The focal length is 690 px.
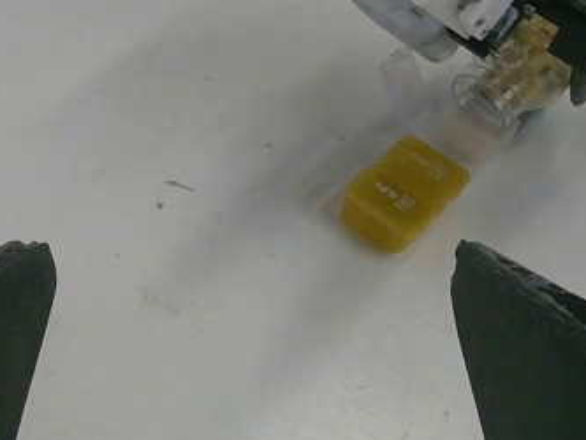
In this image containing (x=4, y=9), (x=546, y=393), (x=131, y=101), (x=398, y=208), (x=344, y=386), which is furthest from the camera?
(x=4, y=9)

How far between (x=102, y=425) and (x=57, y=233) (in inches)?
3.81

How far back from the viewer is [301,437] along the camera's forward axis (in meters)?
0.28

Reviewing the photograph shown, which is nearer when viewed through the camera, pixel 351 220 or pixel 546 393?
pixel 546 393

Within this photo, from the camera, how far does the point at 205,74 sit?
0.41 meters

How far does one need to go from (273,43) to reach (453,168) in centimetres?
15.0

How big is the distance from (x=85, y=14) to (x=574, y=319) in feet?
1.29

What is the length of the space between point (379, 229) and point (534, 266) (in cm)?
8.3

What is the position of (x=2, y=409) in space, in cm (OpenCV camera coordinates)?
(-5.3, 3.4, 12.4)

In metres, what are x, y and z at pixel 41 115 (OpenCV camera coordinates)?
(-0.137, -0.057, 0.365)

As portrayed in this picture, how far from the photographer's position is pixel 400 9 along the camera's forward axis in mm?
239

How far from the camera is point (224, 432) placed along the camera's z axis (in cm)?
27.6

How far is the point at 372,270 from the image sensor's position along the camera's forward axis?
0.34 m

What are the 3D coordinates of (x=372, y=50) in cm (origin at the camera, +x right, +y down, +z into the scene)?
(5.1, -10.9, 44.2)

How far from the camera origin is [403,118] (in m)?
0.41

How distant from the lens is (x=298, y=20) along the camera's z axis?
45.2cm

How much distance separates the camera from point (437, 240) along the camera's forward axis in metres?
0.35

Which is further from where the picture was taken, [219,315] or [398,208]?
[398,208]

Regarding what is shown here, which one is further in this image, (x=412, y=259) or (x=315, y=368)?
(x=412, y=259)

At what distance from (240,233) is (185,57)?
0.14 meters

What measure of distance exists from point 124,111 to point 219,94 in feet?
0.18

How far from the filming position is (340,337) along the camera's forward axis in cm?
31.0

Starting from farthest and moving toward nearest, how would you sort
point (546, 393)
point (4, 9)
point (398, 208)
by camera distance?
point (4, 9) > point (398, 208) > point (546, 393)
